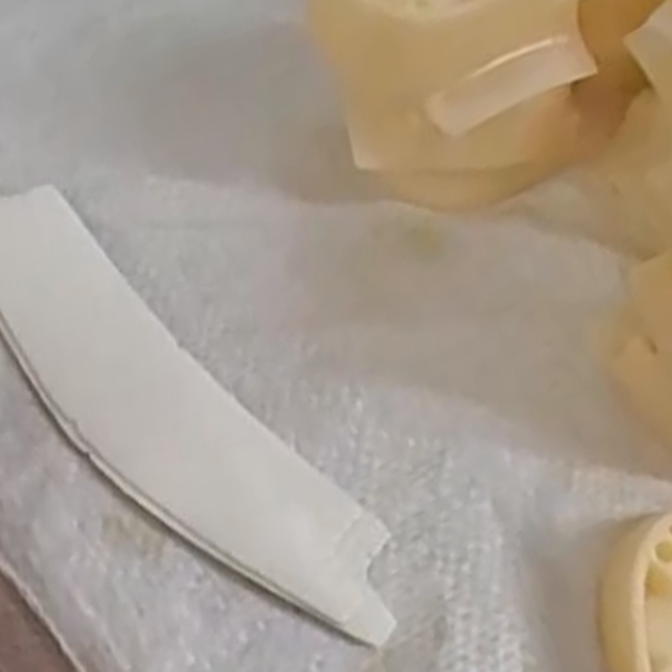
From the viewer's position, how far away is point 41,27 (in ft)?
1.178

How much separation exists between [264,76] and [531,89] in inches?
3.71

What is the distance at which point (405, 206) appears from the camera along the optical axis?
1.043 ft

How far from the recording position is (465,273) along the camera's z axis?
0.309m

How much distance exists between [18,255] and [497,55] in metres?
0.134

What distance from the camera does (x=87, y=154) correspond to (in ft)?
1.061

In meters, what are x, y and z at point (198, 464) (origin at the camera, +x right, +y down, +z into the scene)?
(-0.034, 0.032, 0.274)

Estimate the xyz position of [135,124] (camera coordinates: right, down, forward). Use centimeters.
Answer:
(-6.0, -6.2, 33.4)

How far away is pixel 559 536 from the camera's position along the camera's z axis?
0.886ft

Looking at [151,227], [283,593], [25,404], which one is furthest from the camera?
[151,227]

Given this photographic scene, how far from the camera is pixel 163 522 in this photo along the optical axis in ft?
0.869

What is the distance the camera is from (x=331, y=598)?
255 millimetres

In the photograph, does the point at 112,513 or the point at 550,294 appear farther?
the point at 550,294

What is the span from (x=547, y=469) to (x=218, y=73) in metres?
0.160

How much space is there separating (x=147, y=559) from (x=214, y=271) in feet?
0.272

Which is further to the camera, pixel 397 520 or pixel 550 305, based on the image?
pixel 550 305

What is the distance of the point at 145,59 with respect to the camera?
35.1cm

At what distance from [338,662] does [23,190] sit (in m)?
0.157

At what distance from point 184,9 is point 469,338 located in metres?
0.151

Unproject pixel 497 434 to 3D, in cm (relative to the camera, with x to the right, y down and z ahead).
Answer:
(4.1, 2.5, 28.4)

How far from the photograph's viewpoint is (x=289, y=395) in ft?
0.943

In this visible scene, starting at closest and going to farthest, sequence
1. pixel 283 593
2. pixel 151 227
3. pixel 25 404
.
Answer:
pixel 283 593
pixel 25 404
pixel 151 227
